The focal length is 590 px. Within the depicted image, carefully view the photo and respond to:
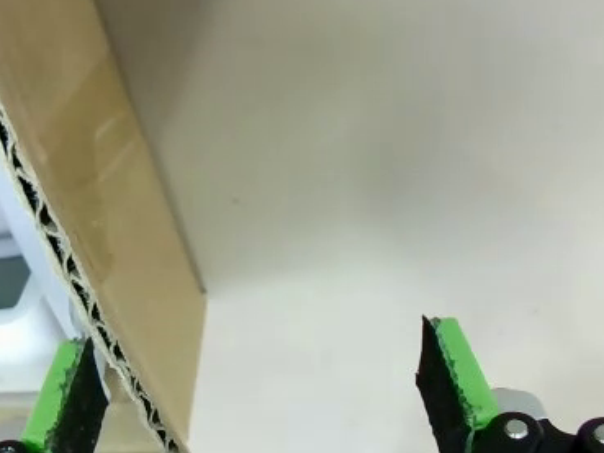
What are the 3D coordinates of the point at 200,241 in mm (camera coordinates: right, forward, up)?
(-52, 304, -8)

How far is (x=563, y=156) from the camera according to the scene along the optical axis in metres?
0.279

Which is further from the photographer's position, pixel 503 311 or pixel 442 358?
pixel 503 311

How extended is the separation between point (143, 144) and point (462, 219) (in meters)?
0.162

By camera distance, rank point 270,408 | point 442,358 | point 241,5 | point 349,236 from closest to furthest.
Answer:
point 442,358
point 241,5
point 349,236
point 270,408

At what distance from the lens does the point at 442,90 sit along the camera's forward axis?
25.9 cm

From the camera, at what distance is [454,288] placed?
32.6 centimetres

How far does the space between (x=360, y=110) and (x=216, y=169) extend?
0.073m

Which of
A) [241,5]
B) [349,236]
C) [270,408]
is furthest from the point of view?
[270,408]

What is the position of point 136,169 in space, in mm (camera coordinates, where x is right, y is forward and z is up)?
(-71, 251, 25)

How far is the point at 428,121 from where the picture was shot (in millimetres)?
268

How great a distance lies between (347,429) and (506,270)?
163 mm

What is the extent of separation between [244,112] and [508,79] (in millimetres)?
121

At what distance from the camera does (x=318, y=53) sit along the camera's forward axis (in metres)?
0.248

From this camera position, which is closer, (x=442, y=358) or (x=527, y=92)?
(x=442, y=358)

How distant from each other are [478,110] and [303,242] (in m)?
0.110

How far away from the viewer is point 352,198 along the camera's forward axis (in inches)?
11.46

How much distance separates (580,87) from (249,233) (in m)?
0.178

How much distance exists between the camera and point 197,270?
1.031 ft

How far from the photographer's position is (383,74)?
0.254 metres

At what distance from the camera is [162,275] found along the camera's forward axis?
0.851 ft

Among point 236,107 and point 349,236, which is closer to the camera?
point 236,107

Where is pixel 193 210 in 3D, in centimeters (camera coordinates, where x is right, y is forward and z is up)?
(-5.3, 29.2, 0.8)
